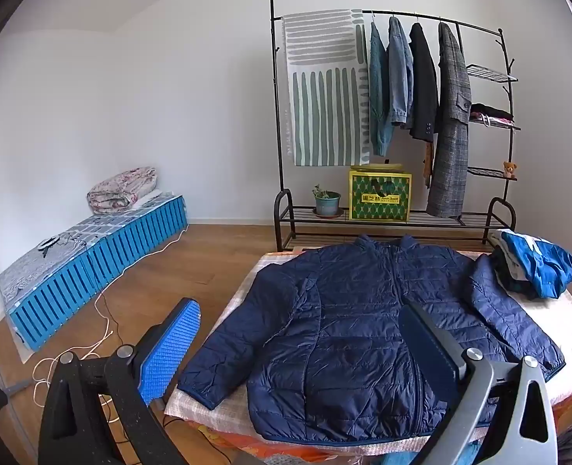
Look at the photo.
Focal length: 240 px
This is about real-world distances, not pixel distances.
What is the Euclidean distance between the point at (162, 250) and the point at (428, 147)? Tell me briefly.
About 1.97 meters, straight-line.
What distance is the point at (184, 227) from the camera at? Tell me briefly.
That's 2.15 meters.
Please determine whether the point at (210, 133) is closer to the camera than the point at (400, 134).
no
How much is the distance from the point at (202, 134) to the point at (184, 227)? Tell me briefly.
That's roughly 0.88 meters.
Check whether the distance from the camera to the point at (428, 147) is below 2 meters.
yes
